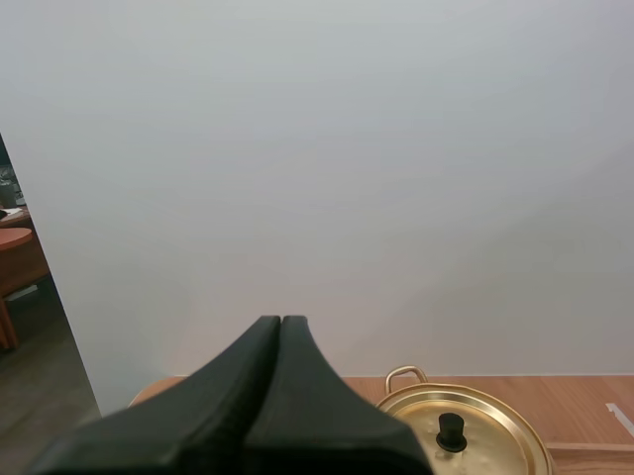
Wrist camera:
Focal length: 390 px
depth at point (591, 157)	18.3 inches
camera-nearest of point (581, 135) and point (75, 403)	point (581, 135)
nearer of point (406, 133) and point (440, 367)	point (406, 133)
